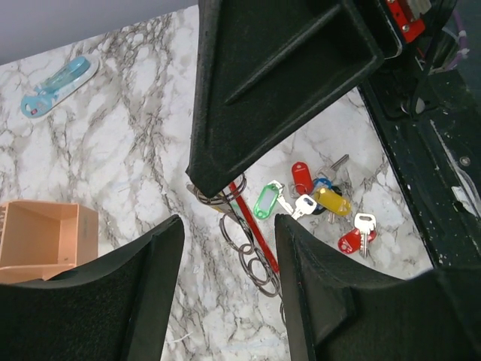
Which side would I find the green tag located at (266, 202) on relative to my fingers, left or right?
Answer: Right
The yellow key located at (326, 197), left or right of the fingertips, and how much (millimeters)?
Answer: 113 millimeters to the right
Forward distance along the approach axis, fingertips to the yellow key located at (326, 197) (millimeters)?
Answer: 141 millimeters
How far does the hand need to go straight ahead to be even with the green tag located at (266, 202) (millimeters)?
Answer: 150 millimeters
